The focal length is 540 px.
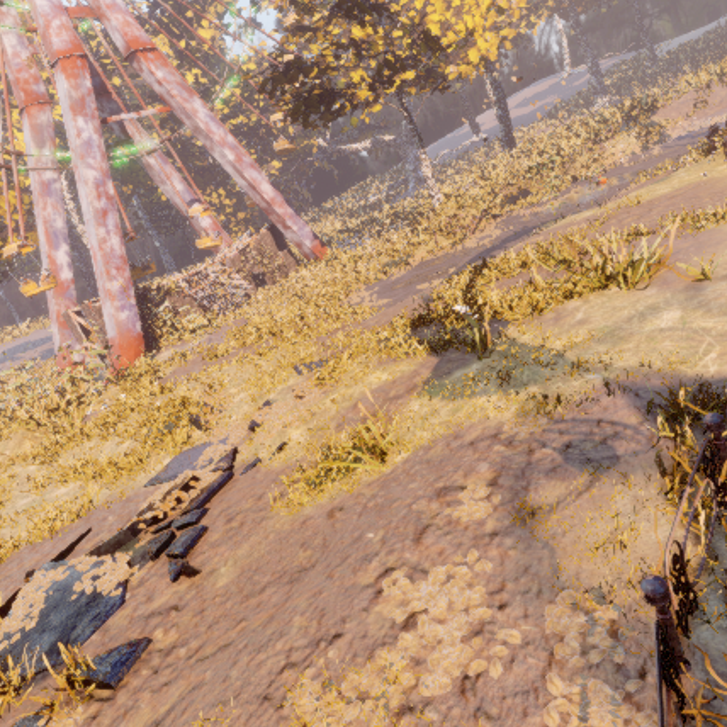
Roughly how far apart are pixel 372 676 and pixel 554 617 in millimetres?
1600

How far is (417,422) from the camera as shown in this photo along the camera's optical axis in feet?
31.0

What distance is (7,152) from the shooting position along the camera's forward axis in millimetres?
26603

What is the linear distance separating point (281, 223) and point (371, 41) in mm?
12633

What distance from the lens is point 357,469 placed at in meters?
8.83

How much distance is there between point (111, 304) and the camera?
2639 cm

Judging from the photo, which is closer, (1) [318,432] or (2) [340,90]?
(1) [318,432]

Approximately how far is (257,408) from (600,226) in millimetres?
11384

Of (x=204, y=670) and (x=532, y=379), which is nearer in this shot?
(x=204, y=670)

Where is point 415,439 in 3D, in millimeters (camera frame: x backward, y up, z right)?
(-8598, -1165, 816)

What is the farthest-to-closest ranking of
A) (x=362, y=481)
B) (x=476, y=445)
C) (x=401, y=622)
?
(x=362, y=481), (x=476, y=445), (x=401, y=622)

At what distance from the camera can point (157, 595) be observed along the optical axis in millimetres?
8032

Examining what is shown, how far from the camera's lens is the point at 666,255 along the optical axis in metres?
10.6

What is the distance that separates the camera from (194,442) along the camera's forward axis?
1361 centimetres

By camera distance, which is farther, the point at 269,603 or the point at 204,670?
the point at 269,603

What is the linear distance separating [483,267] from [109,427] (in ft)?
41.1

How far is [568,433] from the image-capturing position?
6.97 m

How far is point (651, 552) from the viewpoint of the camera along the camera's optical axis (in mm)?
4774

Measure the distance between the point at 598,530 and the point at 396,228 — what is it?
115 feet

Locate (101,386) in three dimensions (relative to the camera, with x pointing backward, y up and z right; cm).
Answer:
(-2290, -90, -1095)

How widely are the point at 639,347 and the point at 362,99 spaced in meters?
23.7

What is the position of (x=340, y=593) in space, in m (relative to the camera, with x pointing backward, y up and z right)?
(-5.94, -2.43, -0.24)

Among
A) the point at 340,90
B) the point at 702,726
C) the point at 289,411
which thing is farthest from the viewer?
the point at 340,90
